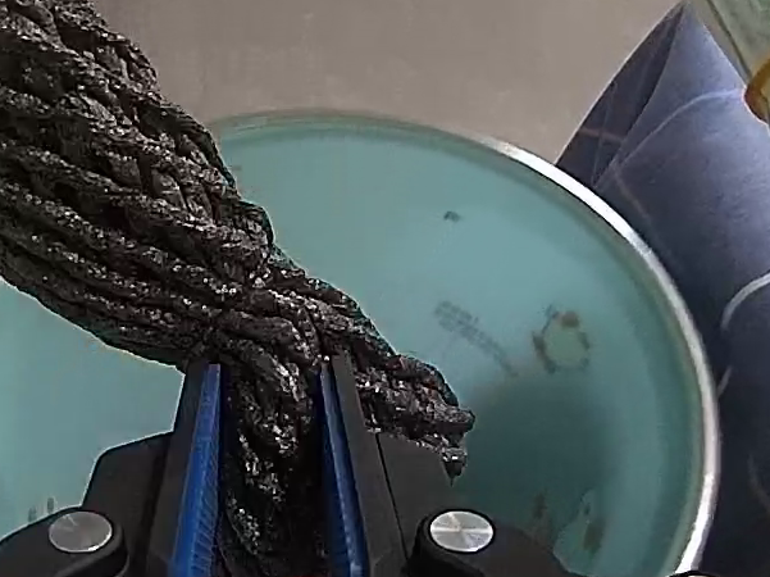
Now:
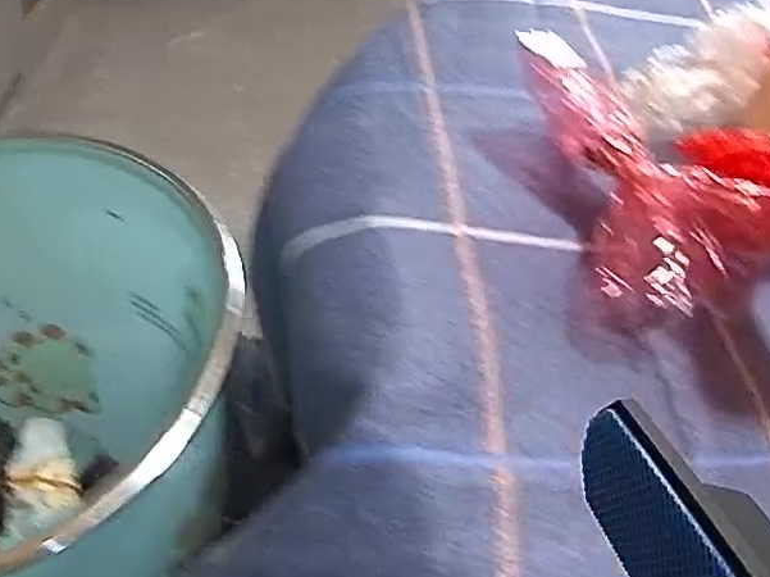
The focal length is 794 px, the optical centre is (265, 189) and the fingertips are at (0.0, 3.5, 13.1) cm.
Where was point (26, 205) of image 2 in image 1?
[336, 195]
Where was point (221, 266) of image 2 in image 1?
[658, 299]
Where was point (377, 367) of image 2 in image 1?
out of view
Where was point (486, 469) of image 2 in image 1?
out of view
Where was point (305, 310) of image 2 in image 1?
out of view
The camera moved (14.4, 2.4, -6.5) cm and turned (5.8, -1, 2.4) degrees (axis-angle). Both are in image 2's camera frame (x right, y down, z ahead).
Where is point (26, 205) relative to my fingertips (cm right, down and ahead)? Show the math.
In image 1: (336, 195)
Lens distortion: small
Corrected for the turn = (336, 195) rotated by (-5.8, 1, -2.4) degrees = (352, 272)
Disparity in x = 352 − 26 = 326 px
Pixels from centre = 352 − 265 = 87 px
Depth = (focal length × move right − pixels from centre × move ahead) ÷ disparity = (794 × 14.4 − 87 × (-6.5)) ÷ 326 = (11433.6 − (-565.5)) ÷ 326 = 11999.1 ÷ 326 = 36.8 cm
Right of the camera ≈ -11.4 cm
Down from the camera ≈ 0.8 cm
Offset = (right, down, depth) − fingertips = (-11.4, 0.8, 36.8) − (0.0, 3.5, 13.1) = (-11.4, -2.7, 23.7) cm
If I closed now, would that point be between the fingertips? no
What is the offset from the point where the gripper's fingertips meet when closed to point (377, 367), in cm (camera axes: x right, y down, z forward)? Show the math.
In image 1: out of view, so can't triangulate
Estimated depth ≈ 20.3 cm
Right of the camera ≈ 2.9 cm
Down from the camera ≈ 4.7 cm
Offset = (right, down, depth) − fingertips = (2.9, 4.7, 20.3) − (0.0, 3.5, 13.1) = (2.9, 1.2, 7.2) cm
If I closed now, would that point be between the fingertips? no
